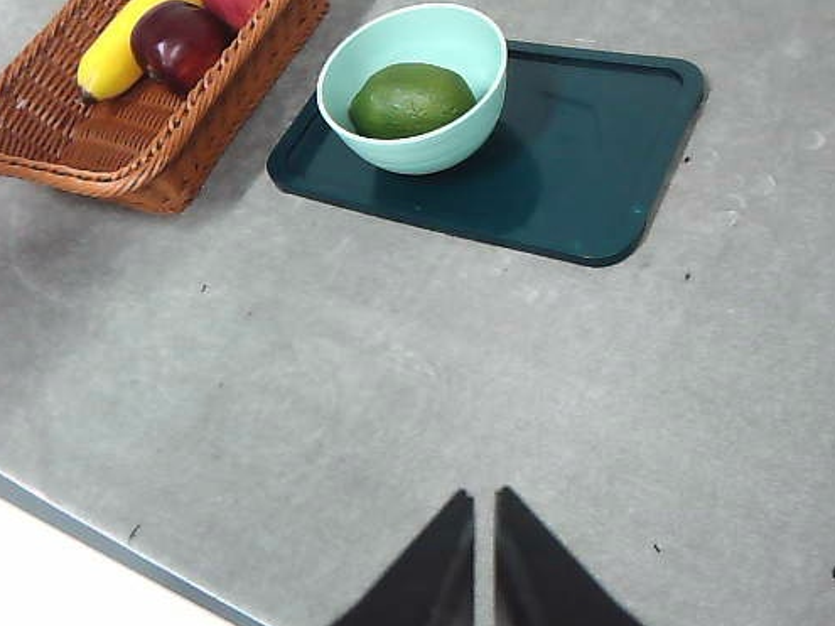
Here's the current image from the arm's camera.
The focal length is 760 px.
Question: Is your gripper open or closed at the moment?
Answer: My gripper is nearly closed, with only a narrow gap between the fingertips.

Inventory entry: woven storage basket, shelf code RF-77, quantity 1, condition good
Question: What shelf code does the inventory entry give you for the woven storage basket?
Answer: The shelf code for the woven storage basket is RF-77.

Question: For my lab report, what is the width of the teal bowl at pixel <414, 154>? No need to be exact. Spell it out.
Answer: One hundred twenty-two millimetres

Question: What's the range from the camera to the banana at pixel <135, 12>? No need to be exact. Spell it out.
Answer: Five hundred seventy-two millimetres

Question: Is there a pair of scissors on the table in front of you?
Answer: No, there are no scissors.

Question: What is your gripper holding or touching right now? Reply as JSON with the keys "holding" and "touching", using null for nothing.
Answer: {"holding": null, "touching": null}

